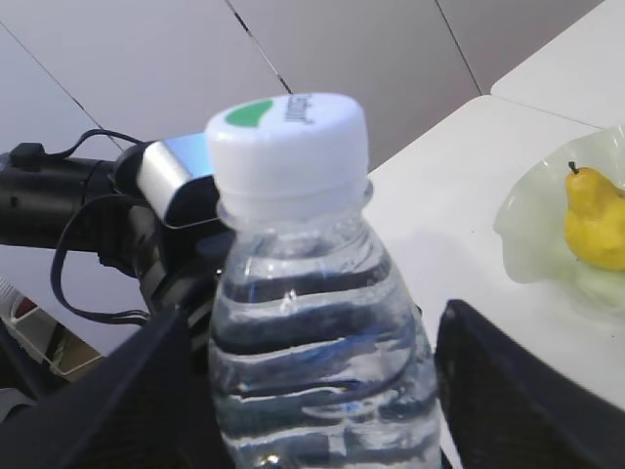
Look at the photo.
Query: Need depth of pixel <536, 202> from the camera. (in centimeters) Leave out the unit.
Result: 48.9
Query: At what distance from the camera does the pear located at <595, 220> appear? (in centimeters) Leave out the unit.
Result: 40.3
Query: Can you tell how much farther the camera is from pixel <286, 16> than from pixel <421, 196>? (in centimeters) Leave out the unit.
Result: 37.7
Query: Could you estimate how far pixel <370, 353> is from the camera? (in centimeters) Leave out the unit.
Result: 11.6
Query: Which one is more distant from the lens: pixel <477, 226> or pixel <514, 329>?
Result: pixel <477, 226>
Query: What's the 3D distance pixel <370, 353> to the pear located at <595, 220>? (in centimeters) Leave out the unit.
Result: 36.3
